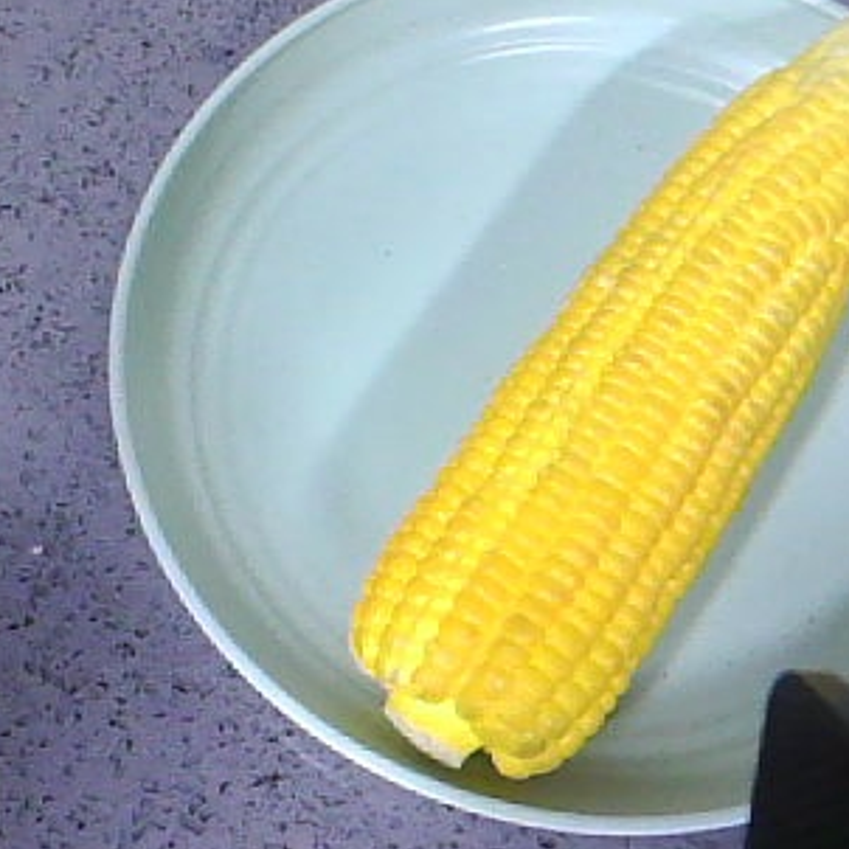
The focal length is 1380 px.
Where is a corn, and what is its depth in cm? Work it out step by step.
Pixel: (518, 600)
Opposite edges: (563, 310), (769, 447)
Apparent size = √((769 − 563)² + (447 − 310)²) = 247 px
Real size ≈ 4.6 cm
Depth = focal length × real size / apparent size = 1380 × 4.6 / 247 = 25.7 cm
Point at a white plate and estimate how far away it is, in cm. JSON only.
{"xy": [386, 201], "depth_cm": 31.6}
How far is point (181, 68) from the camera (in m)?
0.340
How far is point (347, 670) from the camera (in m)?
0.269
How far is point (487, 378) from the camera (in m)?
0.303
